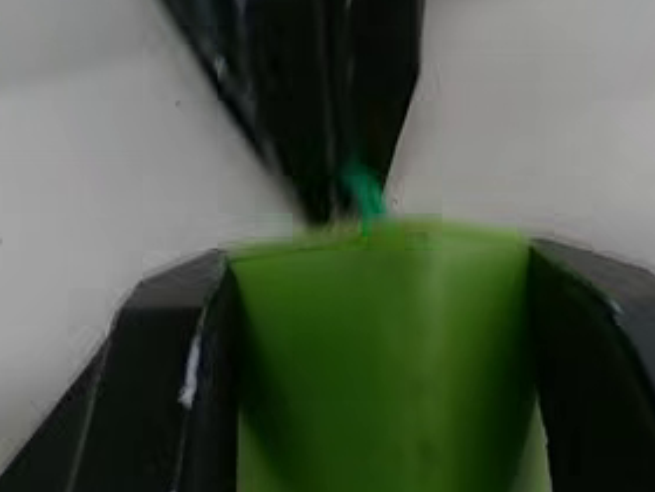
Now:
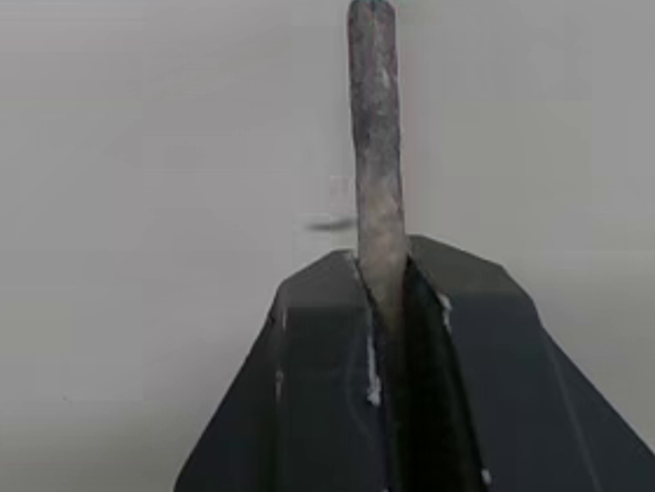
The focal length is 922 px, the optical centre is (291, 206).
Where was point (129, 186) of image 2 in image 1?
[86, 259]
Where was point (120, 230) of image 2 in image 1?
[74, 313]
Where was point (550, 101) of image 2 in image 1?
[577, 161]
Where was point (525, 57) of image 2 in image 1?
[547, 109]
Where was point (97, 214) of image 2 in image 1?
[47, 293]
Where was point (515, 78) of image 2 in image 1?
[537, 134]
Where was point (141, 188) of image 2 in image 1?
[99, 262]
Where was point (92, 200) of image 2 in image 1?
[41, 275]
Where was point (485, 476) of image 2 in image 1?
on the gripper
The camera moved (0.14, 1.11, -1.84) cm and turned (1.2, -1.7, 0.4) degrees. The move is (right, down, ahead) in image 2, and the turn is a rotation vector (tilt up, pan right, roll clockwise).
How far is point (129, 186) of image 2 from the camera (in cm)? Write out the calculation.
In image 1: (86, 259)
Lens distortion: small
Without the rotation = (86, 259) rotated by (-1.2, 1.7, -0.4) degrees = (115, 279)
Parallax in y = 279 - 186 = 93 px
Pixels from centre = 279 - 206 = 73 px
Depth = (focal length * move down - pixels from centre * move ahead) / parallax = (922 * 1.11 - 73 * (-1.84)) / 93 = (1023.42 - (-134.32)) / 93 = 1157.74 / 93 = 12.4 cm
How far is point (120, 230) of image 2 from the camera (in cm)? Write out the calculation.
In image 1: (74, 313)
Lens distortion: small
Without the rotation = (74, 313) rotated by (-1.2, 1.7, -0.4) degrees = (103, 333)
Parallax in y = 333 - 230 = 103 px
Pixels from centre = 333 - 206 = 127 px
Depth = (focal length * move down - pixels from centre * move ahead) / parallax = (922 * 1.11 - 127 * (-1.84)) / 103 = (1023.42 - (-233.68)) / 103 = 1257.1 / 103 = 12.2 cm
